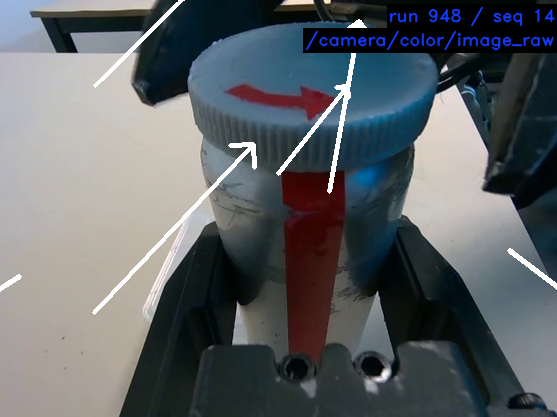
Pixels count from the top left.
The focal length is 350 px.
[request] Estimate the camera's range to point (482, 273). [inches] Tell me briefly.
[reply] The depth of point (482, 273) is 10.0 inches.
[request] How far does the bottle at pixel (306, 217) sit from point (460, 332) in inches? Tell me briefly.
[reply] Taking depth into account, point (460, 332) and the bottle at pixel (306, 217) are 1.6 inches apart.
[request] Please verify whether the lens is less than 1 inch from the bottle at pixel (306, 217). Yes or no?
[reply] No
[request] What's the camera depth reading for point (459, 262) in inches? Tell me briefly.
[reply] The camera sees point (459, 262) at a depth of 10.3 inches.
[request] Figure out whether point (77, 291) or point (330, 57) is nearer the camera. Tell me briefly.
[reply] Checking point (330, 57) against point (77, 291), the one with less depth is point (330, 57).
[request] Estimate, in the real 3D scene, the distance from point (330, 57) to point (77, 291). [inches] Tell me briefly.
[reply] The direct distance between point (330, 57) and point (77, 291) works out to 9.7 inches.
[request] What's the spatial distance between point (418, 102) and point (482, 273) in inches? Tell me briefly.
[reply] The direct distance between point (418, 102) and point (482, 273) works out to 9.4 inches.
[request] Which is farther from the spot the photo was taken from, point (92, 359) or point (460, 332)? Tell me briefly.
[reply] Comparing how far point (92, 359) and point (460, 332) are from the camera, the farther is point (92, 359).
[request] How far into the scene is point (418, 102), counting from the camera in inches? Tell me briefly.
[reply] The distance between the lens and point (418, 102) is 2.5 inches.
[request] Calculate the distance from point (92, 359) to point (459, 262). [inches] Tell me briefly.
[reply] The direct distance between point (92, 359) and point (459, 262) works out to 10.4 inches.
